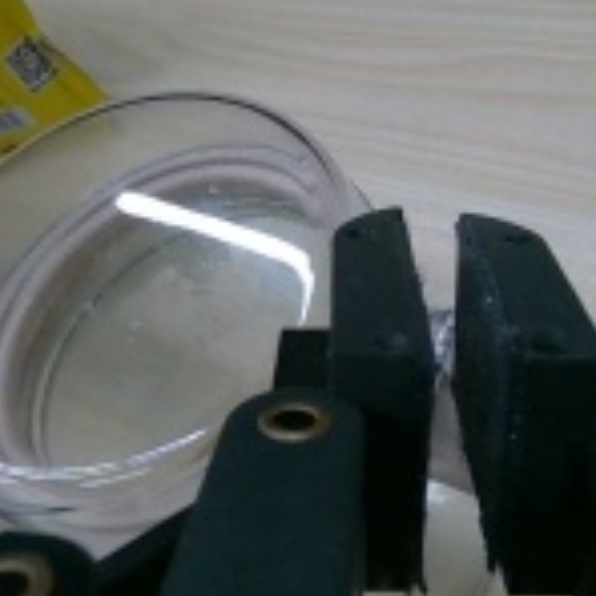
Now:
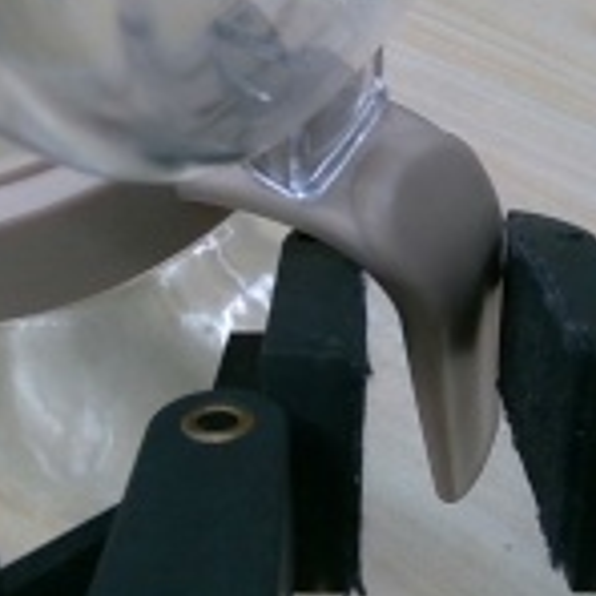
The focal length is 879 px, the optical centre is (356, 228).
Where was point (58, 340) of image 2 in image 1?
hidden
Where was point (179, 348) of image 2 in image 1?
hidden
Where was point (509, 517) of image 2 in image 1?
out of view
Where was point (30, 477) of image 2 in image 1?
out of view
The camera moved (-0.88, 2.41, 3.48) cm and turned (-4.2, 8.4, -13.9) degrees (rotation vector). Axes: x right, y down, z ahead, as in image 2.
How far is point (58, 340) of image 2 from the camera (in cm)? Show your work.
In image 1: hidden, so can't triangulate
Depth ≈ 18.4 cm
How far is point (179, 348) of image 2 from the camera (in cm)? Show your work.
In image 1: hidden, so can't triangulate
Depth ≈ 18.1 cm
